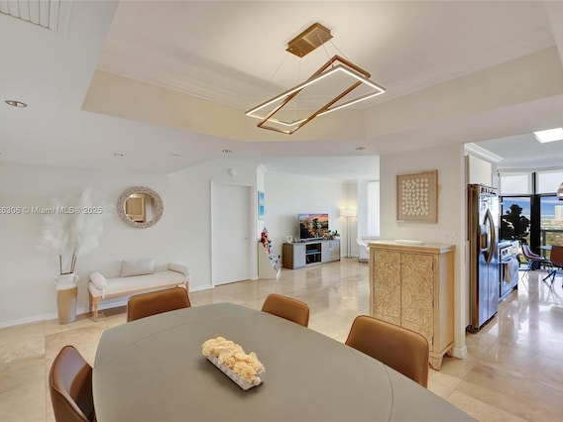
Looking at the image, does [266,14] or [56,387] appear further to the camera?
[266,14]

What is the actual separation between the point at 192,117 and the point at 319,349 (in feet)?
6.81

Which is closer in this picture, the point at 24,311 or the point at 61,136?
the point at 61,136

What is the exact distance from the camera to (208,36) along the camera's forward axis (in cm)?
180

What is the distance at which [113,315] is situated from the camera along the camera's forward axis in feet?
14.3

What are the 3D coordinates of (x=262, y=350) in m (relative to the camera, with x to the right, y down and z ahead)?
(-0.11, 0.77, 1.64)

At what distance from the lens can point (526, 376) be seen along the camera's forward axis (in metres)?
2.58

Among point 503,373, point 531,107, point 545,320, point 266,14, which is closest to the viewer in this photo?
point 266,14

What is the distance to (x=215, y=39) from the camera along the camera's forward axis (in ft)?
5.99

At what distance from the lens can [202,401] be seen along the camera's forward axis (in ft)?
3.97

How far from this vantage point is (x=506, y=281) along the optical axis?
4721 millimetres

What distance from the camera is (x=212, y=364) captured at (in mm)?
1507

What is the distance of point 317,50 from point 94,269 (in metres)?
4.55

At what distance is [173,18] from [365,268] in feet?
22.7

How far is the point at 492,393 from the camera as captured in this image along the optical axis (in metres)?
2.36

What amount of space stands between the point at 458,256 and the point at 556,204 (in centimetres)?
597

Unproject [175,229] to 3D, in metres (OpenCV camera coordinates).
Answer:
(-1.91, 0.33, 5.41)

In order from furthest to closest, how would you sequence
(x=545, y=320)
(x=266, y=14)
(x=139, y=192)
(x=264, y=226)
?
(x=264, y=226) → (x=139, y=192) → (x=545, y=320) → (x=266, y=14)

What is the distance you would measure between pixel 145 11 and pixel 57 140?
1.93 metres

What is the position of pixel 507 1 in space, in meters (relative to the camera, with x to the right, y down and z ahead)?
(1.15, -1.06, 1.44)

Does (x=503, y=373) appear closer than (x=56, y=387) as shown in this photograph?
No

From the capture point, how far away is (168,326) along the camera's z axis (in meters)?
2.04

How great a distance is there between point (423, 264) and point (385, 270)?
0.44 meters
